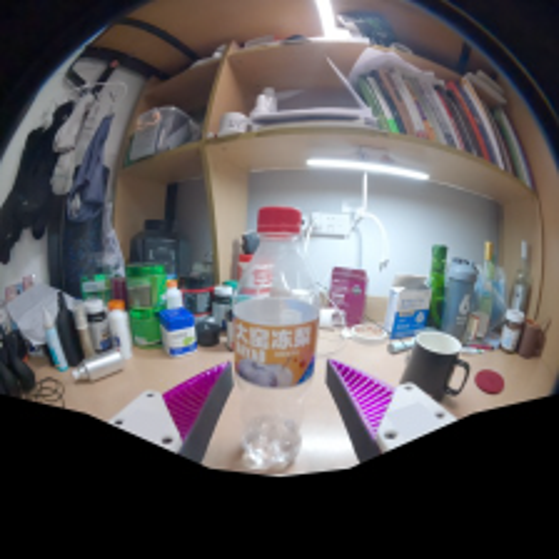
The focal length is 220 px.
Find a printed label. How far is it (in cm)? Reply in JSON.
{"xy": [265, 355], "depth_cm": 12.5}
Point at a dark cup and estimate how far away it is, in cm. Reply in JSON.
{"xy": [432, 358], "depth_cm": 23.8}
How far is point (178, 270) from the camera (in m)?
0.638
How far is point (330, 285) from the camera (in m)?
0.609
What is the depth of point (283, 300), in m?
0.126
